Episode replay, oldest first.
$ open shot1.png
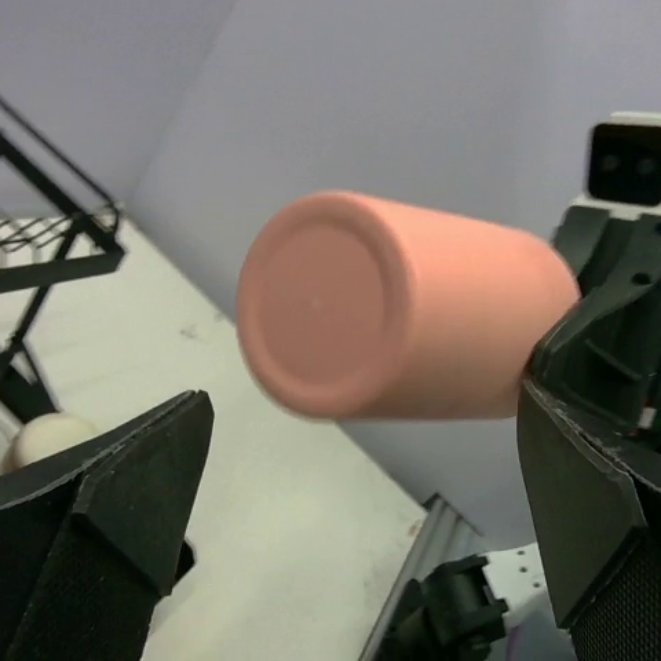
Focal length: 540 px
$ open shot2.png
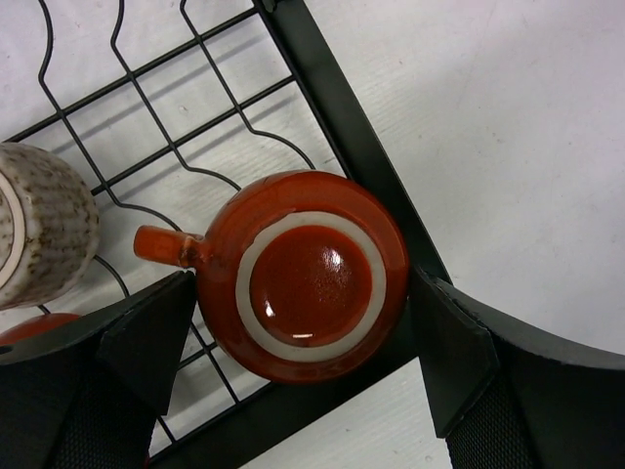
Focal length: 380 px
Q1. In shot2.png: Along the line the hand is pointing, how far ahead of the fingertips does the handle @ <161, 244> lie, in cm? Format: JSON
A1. {"estimate_cm": 0.6}

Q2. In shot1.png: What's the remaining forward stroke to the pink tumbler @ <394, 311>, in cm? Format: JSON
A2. {"estimate_cm": 2.2}

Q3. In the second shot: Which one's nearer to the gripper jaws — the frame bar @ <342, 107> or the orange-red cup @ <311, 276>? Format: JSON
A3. {"estimate": "orange-red cup"}

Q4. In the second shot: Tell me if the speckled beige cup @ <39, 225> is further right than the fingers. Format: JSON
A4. {"estimate": false}

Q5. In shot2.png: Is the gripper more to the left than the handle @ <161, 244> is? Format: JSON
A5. {"estimate": false}

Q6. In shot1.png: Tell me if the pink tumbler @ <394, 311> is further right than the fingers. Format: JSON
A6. {"estimate": true}

